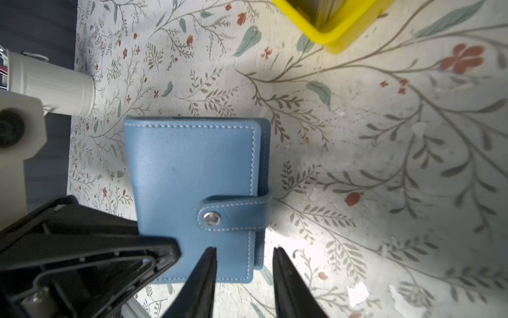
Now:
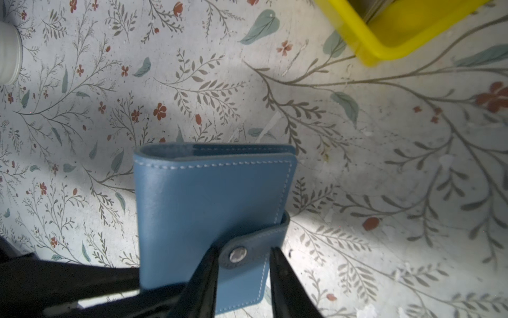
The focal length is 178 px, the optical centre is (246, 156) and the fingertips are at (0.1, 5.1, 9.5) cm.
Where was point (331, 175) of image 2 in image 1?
[312, 155]
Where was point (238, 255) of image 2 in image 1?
[212, 220]
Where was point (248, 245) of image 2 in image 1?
[221, 212]
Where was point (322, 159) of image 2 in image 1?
[303, 142]
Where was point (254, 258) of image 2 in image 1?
[231, 227]
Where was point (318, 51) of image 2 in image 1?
[293, 50]
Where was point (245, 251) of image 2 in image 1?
[219, 217]
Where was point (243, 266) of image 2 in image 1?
[220, 233]
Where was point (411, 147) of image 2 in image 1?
[382, 120]
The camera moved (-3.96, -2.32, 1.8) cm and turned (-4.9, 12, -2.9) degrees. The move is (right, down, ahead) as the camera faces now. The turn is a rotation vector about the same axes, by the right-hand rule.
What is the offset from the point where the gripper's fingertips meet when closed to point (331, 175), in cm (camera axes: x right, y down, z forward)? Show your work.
In image 1: (312, 155)
Lens distortion: small
With the camera's turn undone = (312, 155) rotated by (4.9, -12, 2.9) degrees = (273, 142)
Parallax in x = 273 − 331 = -58 px
Pixels from centre = 273 − 246 = 27 px
Depth = (focal length × move right − pixels from centre × move ahead) ÷ parallax = (178 × (-3.96) − 27 × 1.8) ÷ (-58) = (-704.88 − 48.6) ÷ (-58) = -753.48 ÷ (-58) = 13.0 cm
Right of the camera = (x − centre x) × depth ÷ focal length = (331 − 246) × 13.0 ÷ 178 = 6.2 cm
Down from the camera = (y − centre y) × depth ÷ focal length = (175 − 156) × 13.0 ÷ 178 = 1.4 cm
From the fingertips = (right, down, depth) − fingertips = (6.2, 1.4, 13.0) − (0.1, 5.1, 9.5) = (6.1, -3.7, 3.5) cm
Between the fingers? no
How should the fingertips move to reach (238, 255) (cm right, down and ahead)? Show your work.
In image 1: (212, 220)
Lens distortion: small
With the camera's turn undone = (212, 220) rotated by (4.9, -12, 2.9) degrees = (170, 204)
Parallax in x = 170 − 238 = -68 px
Pixels from centre = 170 − 246 = -76 px
Depth = (focal length × move right − pixels from centre × move ahead) ÷ parallax = (178 × (-3.96) − (-76) × 1.8) ÷ (-68) = (-704.88 − (-136.8)) ÷ (-68) = -568.08 ÷ (-68) = 8.4 cm
Right of the camera ≈ -0.4 cm
Down from the camera ≈ 4.3 cm
From the fingertips = (right, down, depth) − fingertips = (-0.4, 4.3, 8.4) − (0.1, 5.1, 9.5) = (-0.5, -0.8, -1.1) cm
Between the fingers? maybe
